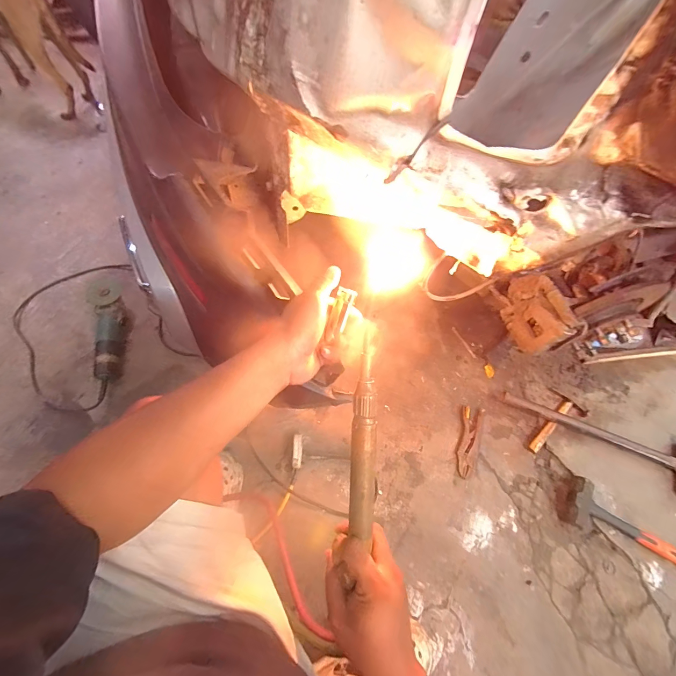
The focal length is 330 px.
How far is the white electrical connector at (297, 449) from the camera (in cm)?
83.5
